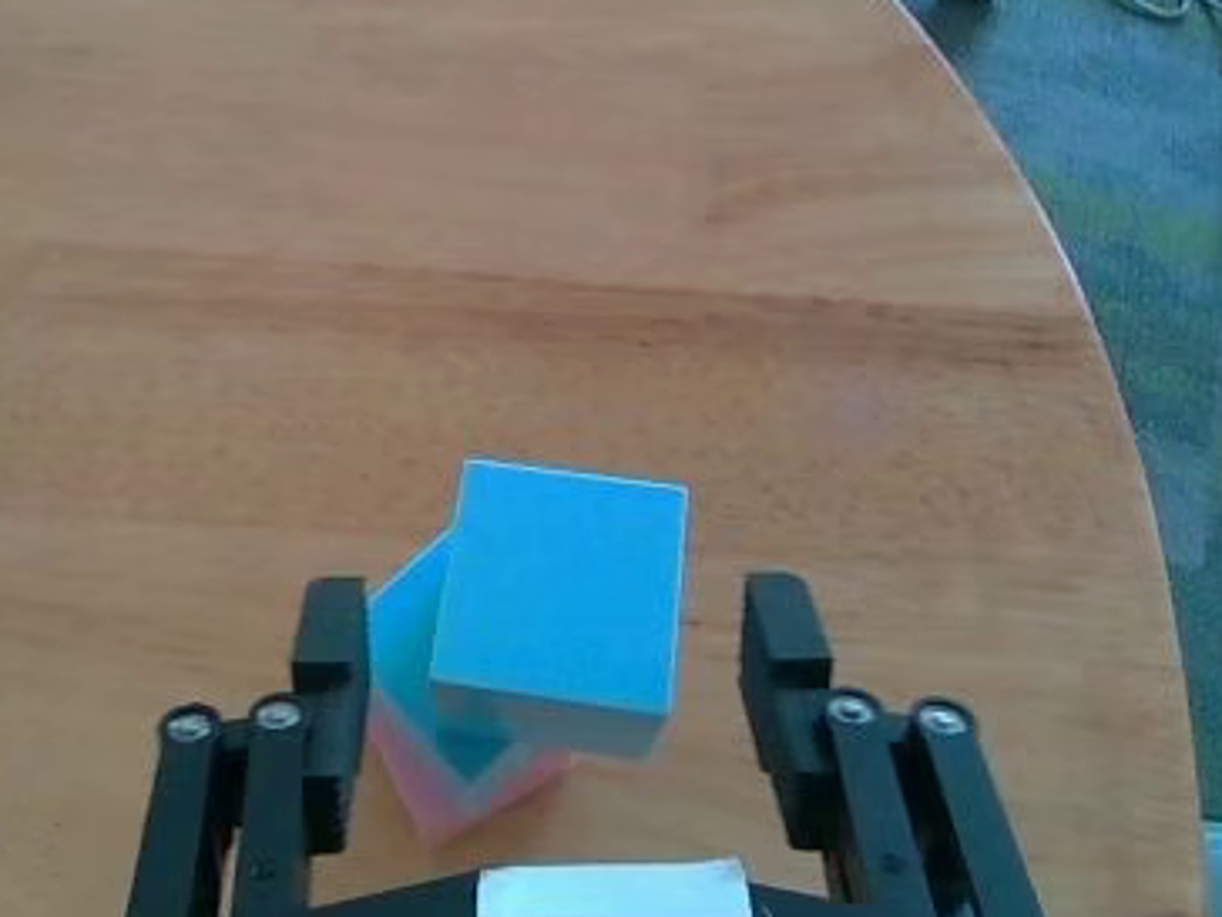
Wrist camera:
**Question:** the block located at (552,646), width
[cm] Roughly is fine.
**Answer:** 3

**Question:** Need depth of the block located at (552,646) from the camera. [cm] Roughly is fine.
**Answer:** 16

